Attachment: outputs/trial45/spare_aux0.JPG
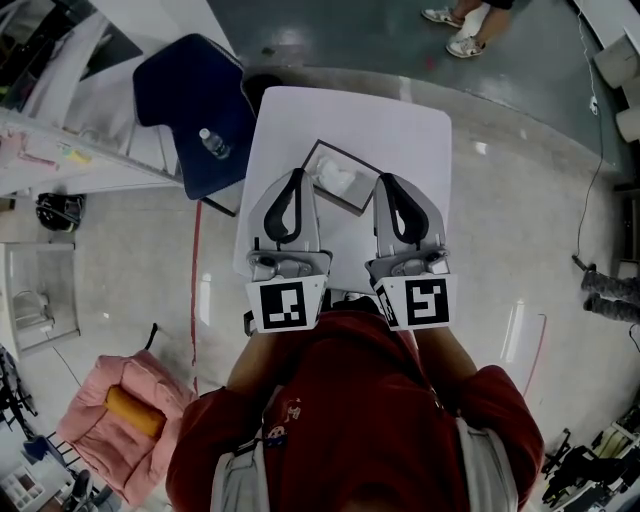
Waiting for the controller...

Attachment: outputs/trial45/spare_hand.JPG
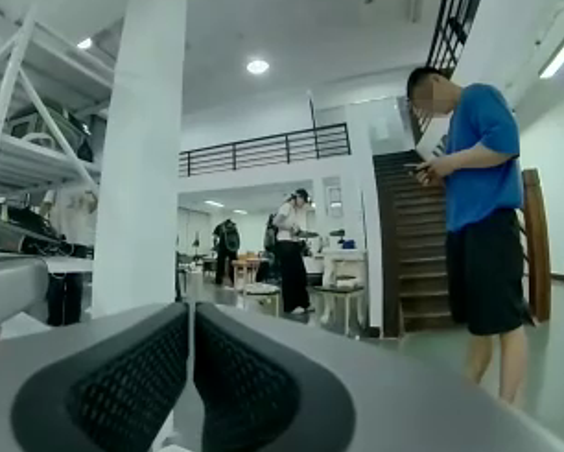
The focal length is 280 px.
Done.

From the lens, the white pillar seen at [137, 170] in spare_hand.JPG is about 87 centimeters away.
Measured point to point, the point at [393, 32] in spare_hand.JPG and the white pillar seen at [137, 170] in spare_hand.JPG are 673 centimeters apart.
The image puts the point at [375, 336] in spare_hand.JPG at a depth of 241 centimeters.
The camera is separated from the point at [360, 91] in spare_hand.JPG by 610 centimeters.
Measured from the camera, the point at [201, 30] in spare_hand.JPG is 469 centimeters away.
